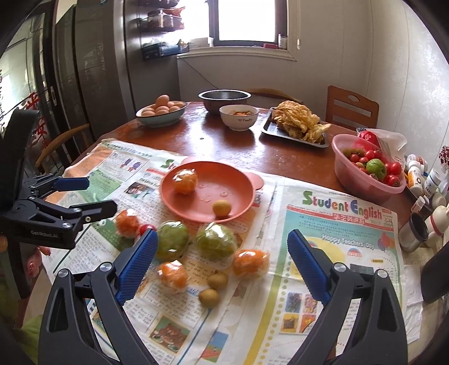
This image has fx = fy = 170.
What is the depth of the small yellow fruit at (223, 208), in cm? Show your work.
Real size: about 2.7 cm
Endpoints: (212, 208), (231, 208)
Size in pixels = 231 - 212 = 19 px
Distance from the camera = focal length * real size / size in pixels = 170 * 2.7 / 19 = 24.2 cm
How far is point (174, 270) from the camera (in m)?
0.164
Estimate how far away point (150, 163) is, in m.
0.364
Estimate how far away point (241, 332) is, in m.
0.136
